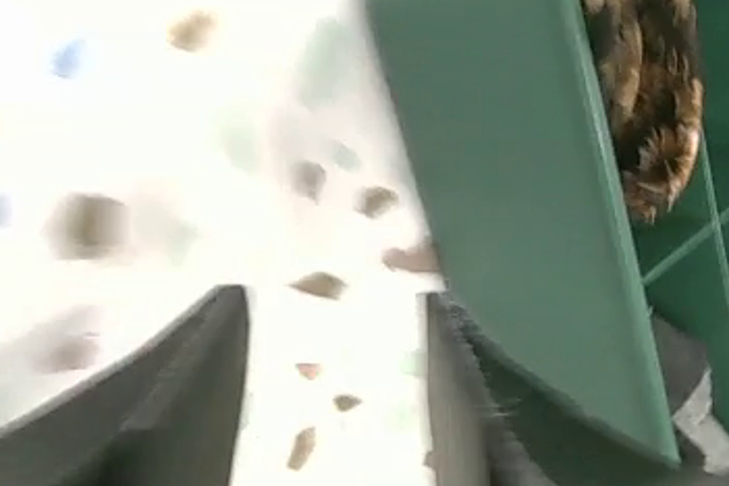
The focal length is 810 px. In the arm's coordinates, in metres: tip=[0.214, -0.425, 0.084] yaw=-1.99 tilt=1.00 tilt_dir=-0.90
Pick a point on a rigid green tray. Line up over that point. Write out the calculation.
Rigid green tray: pixel (501, 131)
Where the gripper would land: (171, 272)
Gap right in the image ≈ 0.065 m
Gap up in the image ≈ 0.037 m
Image right, in the arm's axes = (cos(yaw), sin(yaw)) = (cos(-1.99), sin(-1.99)) = (-0.407, -0.913)
Image up, in the arm's axes = (-sin(yaw), cos(yaw)) = (0.913, -0.407)
Move = gap right × image right + gap up × image up = 0.065 × (-0.407, -0.913) + 0.037 × (0.913, -0.407) = (0.007, -0.074) m
Target = tip + move = (0.214, -0.425) + (0.007, -0.074) = (0.221, -0.499) m
Distance to move = √(0.007² + (-0.074)²) = 0.074 m
Lined up before the move (within 0.02 m)? 0.074 ≥ 0.02, so no
